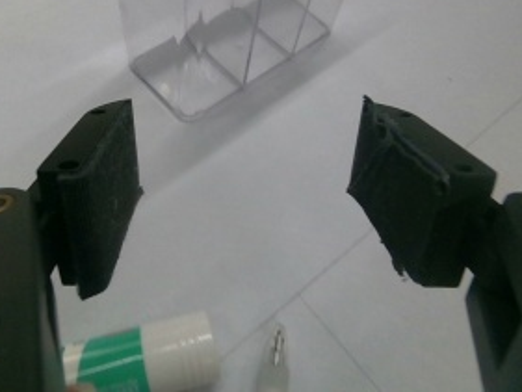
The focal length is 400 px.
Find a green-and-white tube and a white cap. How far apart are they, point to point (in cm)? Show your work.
Green-and-white tube: at (156, 357), depth ≈ 14.0 cm
White cap: at (179, 348), depth ≈ 14.3 cm
Offset across the image ≈ 0.8 cm
Depth offset = 14.3 - 14.0 = 0.3 cm
Distance = √(offset across the image² + depth offset²) = √(0.8² + 0.3²) = 0.9 cm
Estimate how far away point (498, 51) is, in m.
0.27
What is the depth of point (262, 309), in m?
0.17
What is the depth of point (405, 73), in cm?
25.4
